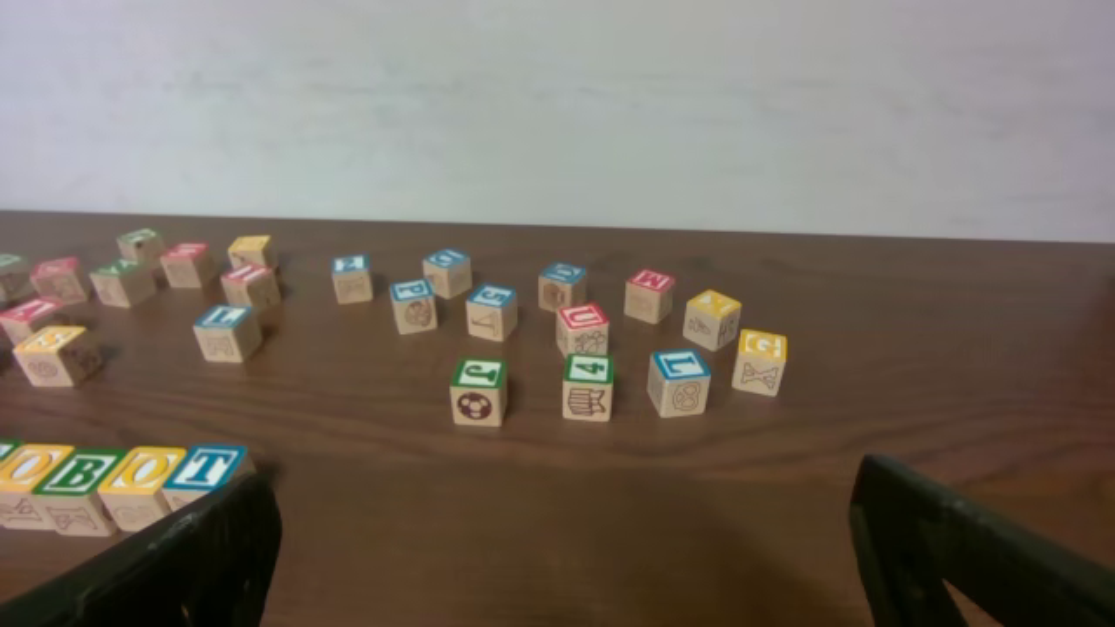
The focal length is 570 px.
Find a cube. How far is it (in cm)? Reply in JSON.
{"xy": [589, 371], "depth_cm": 35.3}
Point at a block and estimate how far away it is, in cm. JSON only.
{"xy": [680, 377], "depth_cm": 34.7}
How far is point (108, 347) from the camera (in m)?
0.423
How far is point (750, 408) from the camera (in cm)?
36.9
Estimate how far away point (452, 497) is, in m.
0.306
